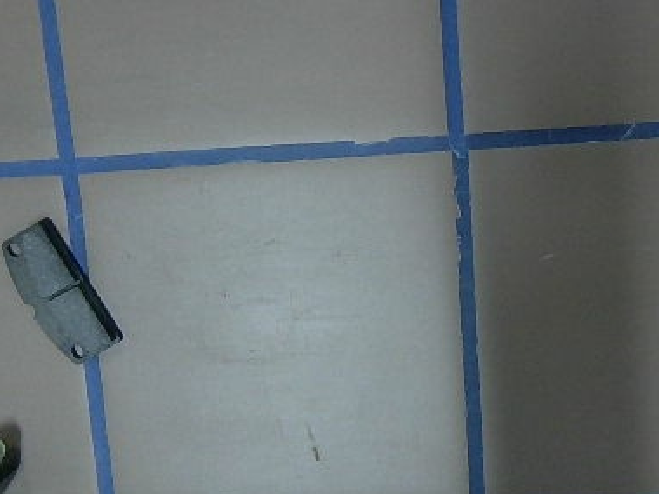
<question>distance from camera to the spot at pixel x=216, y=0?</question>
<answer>48.8 centimetres</answer>
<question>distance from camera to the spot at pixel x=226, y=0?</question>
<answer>48.7 centimetres</answer>
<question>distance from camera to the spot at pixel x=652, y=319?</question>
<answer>48.9 centimetres</answer>
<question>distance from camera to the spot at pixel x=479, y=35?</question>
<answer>47.3 centimetres</answer>
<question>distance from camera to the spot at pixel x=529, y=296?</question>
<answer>49.6 centimetres</answer>
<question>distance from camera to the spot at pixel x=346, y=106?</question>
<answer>48.9 centimetres</answer>
